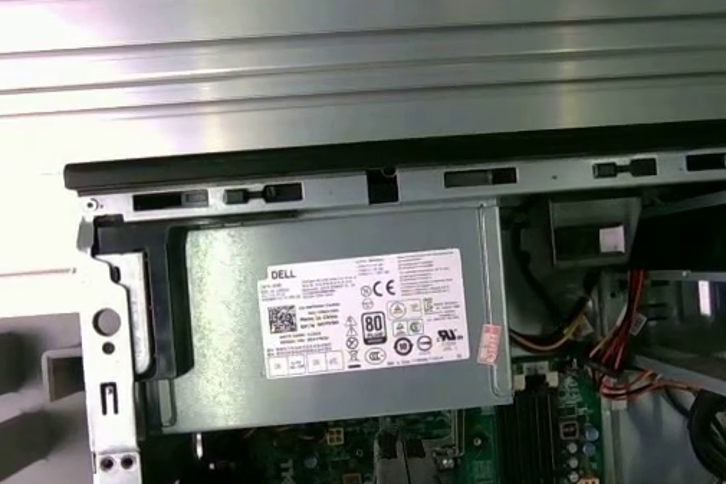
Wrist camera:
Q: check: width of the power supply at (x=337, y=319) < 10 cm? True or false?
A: true
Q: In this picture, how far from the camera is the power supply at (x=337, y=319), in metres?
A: about 0.215 m
